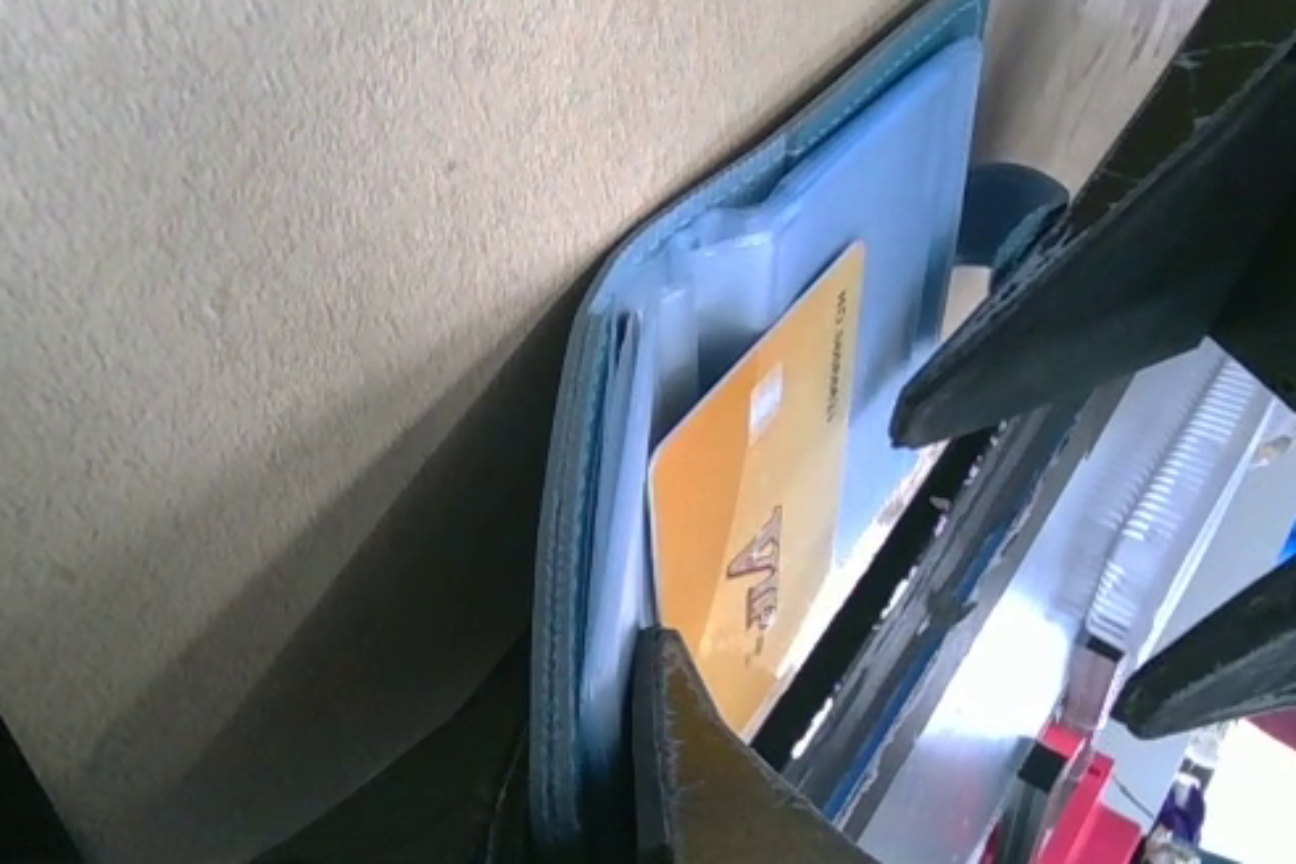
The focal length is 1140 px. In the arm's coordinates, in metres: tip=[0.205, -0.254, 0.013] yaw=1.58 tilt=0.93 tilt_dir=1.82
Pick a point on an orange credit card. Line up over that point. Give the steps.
Orange credit card: pixel (744, 467)
Going straight down, the gripper lands at: (552, 613)
Gap right in the image ≈ 0.028 m
Gap up in the image ≈ 0.013 m
Image right, in the arm's axes = (cos(yaw), sin(yaw)) = (cos(1.58), sin(1.58)) = (-0.009, 1.000)
Image up, in the arm's axes = (-sin(yaw), cos(yaw)) = (-1.000, -0.009)
Move = gap right · image right + gap up · image up = 0.028 · (-0.009, 1.000) + 0.013 · (-1.000, -0.009) = (-0.013, 0.028) m
Target = tip + move = (0.205, -0.254) + (-0.013, 0.028) = (0.192, -0.226) m
Distance to move = √((-0.013)² + 0.028²) = 0.031 m
Lined up to begin with (within 0.02 m)? 0.031 ≥ 0.02, so no
